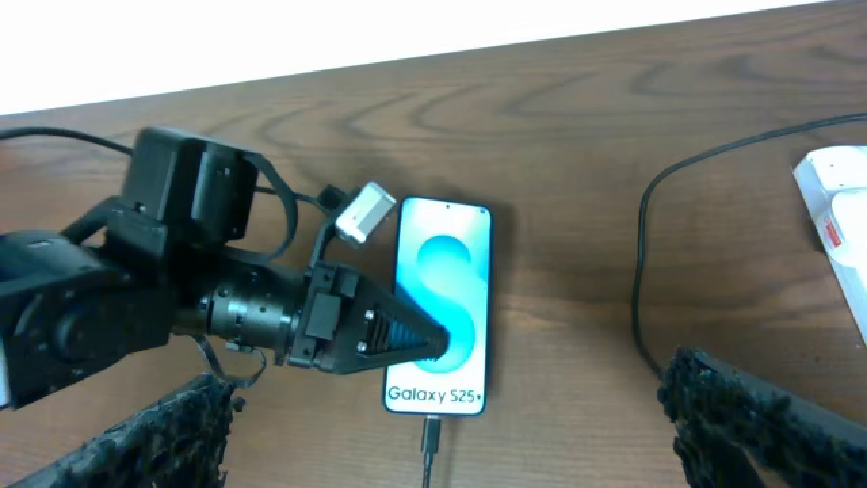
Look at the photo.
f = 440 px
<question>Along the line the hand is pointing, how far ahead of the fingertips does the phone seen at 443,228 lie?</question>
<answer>25.1 cm</answer>
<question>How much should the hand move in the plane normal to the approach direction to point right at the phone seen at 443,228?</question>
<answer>right: 1.0 cm and down: 6.4 cm</answer>
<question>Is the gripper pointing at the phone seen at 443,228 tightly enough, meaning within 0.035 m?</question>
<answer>no</answer>
